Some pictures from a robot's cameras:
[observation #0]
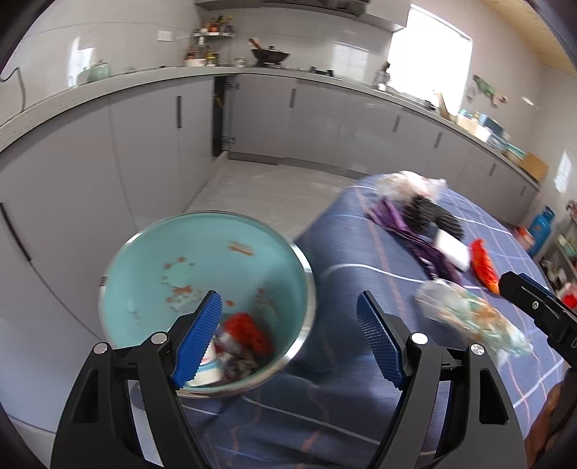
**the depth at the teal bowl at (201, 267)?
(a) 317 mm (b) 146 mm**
(a)

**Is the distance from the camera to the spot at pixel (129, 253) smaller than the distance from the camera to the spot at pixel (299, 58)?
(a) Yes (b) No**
(a)

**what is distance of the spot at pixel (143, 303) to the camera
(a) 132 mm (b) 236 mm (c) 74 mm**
(b)

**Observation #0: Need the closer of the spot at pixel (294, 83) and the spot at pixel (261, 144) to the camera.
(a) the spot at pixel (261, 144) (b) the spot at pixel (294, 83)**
(b)

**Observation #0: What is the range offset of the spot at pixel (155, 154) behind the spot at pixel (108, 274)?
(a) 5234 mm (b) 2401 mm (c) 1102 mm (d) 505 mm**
(d)

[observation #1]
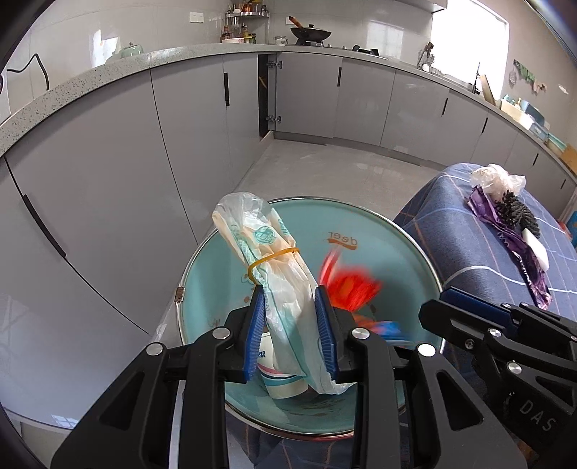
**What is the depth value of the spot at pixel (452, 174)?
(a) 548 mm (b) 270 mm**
(b)

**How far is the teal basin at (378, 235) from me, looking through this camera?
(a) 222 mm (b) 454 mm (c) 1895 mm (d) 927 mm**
(a)

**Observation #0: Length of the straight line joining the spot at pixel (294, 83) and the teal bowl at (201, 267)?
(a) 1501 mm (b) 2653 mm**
(a)

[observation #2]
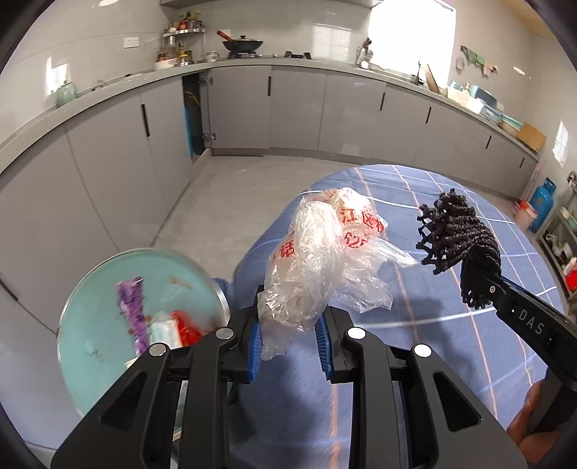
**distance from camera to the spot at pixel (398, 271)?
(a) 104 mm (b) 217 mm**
(b)

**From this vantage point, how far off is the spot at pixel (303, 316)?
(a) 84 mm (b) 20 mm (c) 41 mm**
(a)

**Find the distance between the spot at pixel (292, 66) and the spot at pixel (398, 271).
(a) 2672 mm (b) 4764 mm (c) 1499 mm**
(c)

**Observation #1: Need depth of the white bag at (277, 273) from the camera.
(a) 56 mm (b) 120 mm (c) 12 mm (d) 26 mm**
(b)

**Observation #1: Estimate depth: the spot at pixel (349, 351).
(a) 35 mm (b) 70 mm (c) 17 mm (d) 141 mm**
(b)

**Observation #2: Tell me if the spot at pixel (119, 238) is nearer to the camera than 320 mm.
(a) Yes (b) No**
(b)

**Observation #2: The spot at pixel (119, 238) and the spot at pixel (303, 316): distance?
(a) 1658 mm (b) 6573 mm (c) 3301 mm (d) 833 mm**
(d)

